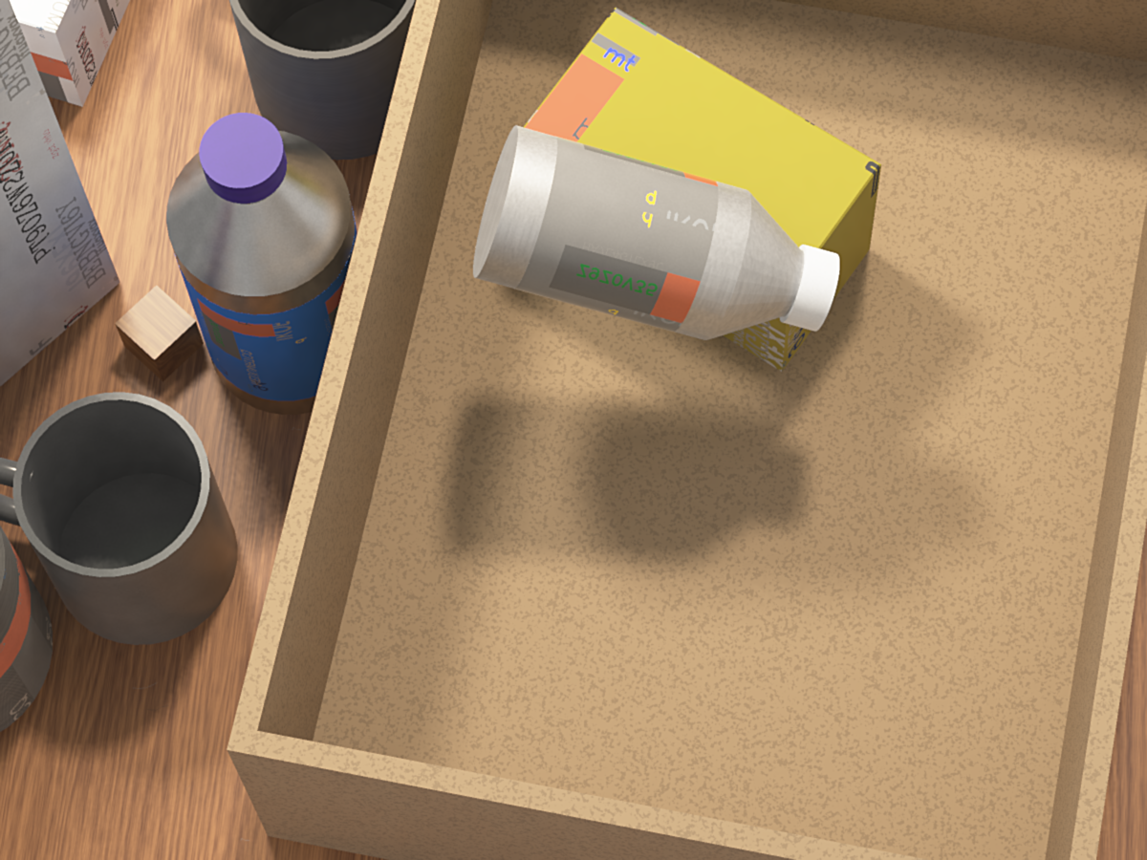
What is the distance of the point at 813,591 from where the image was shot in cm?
123.9

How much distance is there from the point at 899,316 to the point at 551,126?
16.6 cm

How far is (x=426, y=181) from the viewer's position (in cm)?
125.3

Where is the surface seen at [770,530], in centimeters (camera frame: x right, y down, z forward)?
(7.8, 4.0, 124.8)

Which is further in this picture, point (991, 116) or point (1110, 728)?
point (991, 116)

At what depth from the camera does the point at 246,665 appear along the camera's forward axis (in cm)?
123.7

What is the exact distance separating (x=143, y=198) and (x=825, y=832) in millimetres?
386

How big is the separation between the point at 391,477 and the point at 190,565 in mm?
105

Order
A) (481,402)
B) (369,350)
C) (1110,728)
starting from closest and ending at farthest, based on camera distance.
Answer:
(1110,728) < (369,350) < (481,402)

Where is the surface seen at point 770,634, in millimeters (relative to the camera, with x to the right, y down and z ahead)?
(77, 80, 1233)

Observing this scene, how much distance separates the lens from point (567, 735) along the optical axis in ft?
4.00

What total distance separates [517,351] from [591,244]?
14.3cm

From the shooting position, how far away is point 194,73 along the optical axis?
1334 millimetres

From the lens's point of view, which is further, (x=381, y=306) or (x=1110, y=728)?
(x=381, y=306)

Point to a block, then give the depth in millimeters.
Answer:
(160, 333), 1265 millimeters

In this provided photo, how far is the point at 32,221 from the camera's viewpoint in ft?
3.95

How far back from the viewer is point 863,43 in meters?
1.33

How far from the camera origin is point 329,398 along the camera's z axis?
114.8 centimetres
